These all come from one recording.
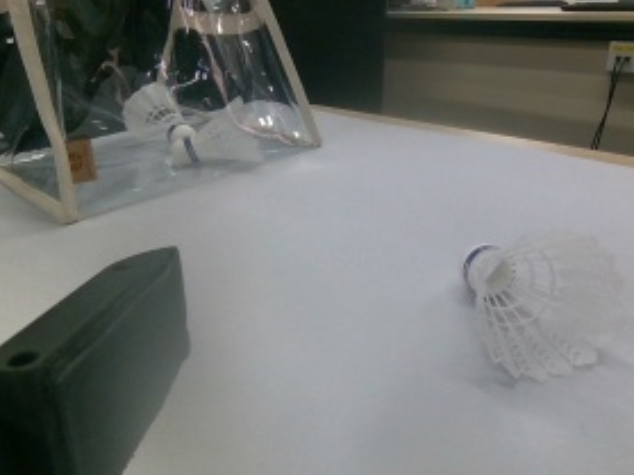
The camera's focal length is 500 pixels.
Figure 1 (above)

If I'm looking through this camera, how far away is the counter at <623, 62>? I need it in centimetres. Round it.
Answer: 112
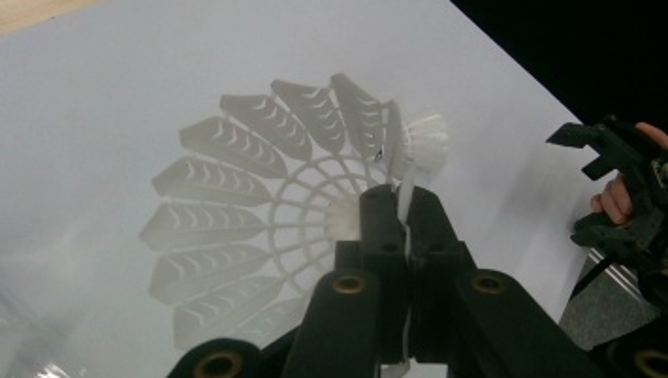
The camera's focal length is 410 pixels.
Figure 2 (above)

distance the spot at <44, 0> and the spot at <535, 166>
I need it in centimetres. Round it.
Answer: 51
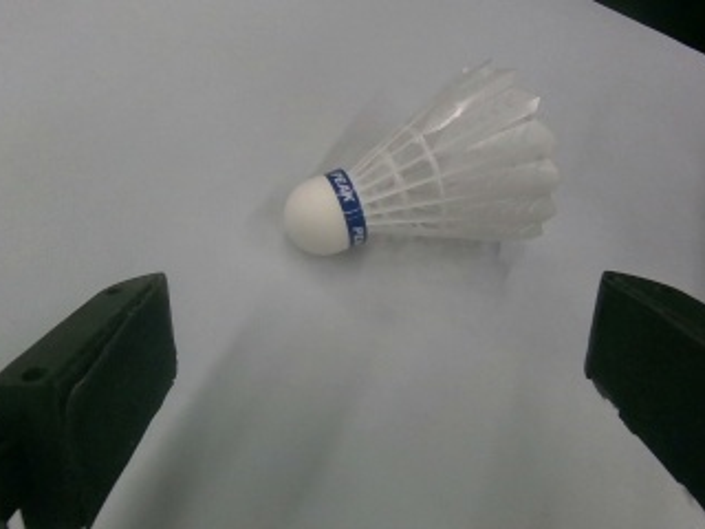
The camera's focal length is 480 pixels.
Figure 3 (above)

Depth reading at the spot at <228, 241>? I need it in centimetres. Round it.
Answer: 16
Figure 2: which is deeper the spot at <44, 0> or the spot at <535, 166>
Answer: spot at <535, 166>
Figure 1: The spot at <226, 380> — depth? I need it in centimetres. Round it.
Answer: 21
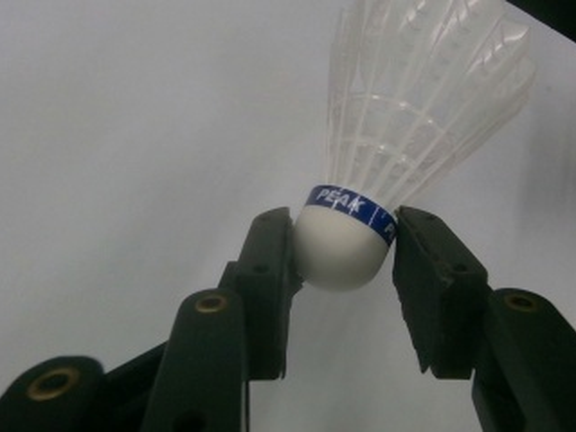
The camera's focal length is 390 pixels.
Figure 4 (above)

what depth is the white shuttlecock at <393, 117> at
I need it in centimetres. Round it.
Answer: 9
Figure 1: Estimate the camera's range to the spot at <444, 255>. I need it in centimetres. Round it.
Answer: 29
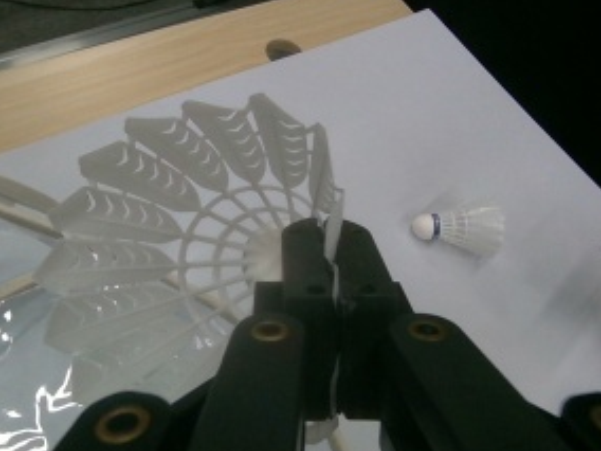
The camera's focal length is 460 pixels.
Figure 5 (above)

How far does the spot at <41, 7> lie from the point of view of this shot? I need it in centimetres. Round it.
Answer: 128
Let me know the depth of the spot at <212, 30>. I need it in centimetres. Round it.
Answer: 54
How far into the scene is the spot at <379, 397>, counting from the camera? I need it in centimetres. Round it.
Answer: 8
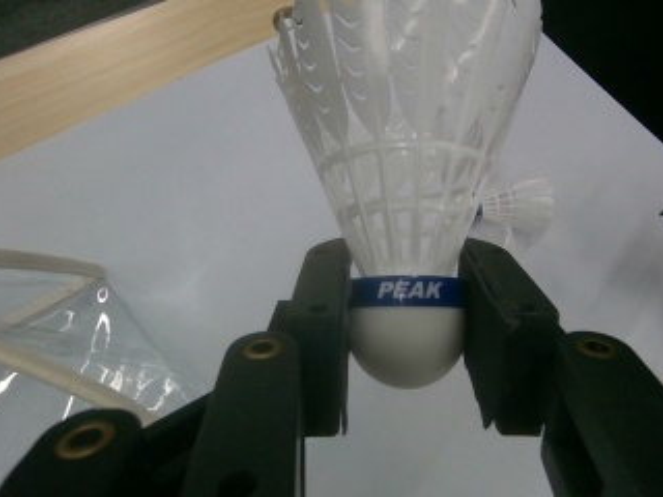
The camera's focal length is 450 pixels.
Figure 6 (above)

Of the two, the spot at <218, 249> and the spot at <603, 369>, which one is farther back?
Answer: spot at <218, 249>
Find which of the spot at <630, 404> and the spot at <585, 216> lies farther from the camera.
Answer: spot at <585, 216>
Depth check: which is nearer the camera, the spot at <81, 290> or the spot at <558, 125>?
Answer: spot at <81, 290>
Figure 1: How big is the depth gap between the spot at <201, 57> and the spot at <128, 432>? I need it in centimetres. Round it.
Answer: 37
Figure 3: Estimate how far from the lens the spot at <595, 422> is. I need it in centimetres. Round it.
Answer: 16
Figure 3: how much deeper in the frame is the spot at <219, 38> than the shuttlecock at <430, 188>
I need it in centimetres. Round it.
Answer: 6
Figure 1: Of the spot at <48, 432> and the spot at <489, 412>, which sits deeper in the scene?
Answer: spot at <489, 412>
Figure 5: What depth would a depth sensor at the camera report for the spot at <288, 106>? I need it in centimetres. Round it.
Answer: 49
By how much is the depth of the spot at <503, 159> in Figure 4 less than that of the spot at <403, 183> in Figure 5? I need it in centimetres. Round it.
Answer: 25
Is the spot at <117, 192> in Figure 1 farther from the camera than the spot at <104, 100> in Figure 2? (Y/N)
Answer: Y
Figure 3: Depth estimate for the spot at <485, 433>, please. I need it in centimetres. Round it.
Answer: 15
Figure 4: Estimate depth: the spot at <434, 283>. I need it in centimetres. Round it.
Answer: 7
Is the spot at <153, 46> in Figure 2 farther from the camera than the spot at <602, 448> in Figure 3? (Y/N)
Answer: Y
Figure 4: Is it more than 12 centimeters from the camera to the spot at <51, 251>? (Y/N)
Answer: Y
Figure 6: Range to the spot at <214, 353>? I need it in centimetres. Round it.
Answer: 32
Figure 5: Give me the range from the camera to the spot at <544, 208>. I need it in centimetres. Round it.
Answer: 55
